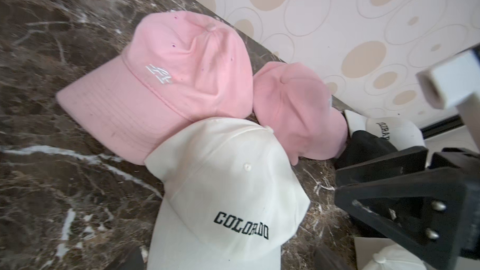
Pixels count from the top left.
Q1. Is the gripper's aim off from the tagged cap at 178,78 by more than 4cm? Return a boolean.
A1. true

Q2. Would the gripper's fingertips be short of the cream-white cap lettered COLORADO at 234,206 after a 5.5cm push forward? Return a boolean.
A2. true

Q3. From what you can see on screen, is the tagged cap at 178,78 up or down from the cream-white cap lettered COLORADO?
A3. up

